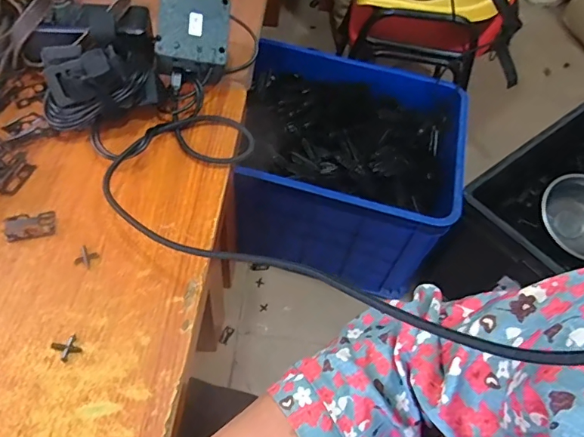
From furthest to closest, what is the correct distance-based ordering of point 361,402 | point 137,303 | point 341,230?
point 341,230 → point 137,303 → point 361,402

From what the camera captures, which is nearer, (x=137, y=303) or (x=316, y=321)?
(x=137, y=303)

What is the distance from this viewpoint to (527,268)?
0.808m

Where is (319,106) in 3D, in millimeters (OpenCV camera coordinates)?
(61, -251, 1010)

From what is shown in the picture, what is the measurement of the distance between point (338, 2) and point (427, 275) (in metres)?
0.970

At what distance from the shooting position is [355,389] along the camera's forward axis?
0.935 feet

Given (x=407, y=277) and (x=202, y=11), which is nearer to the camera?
(x=202, y=11)

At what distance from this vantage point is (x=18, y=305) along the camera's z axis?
33.5cm

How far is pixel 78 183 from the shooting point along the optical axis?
0.405 m

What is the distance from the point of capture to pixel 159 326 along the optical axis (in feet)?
1.098

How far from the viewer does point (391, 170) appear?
0.958 m

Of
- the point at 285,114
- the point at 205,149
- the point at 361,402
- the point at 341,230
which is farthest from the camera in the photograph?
the point at 285,114

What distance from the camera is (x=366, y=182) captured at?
0.932 m

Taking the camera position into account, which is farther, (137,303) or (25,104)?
(25,104)

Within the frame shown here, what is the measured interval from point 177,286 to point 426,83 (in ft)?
2.846

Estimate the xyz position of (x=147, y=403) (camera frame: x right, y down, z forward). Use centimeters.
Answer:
(-10.0, 12.8, 30.3)

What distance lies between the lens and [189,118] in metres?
0.459

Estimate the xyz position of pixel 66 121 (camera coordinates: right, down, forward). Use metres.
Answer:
(-0.215, -0.093, 0.421)

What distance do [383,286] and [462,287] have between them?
169mm

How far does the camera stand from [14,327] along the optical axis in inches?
12.79

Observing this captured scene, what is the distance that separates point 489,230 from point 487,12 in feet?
1.731

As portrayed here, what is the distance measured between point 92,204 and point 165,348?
152 millimetres

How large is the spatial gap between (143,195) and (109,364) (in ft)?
0.512
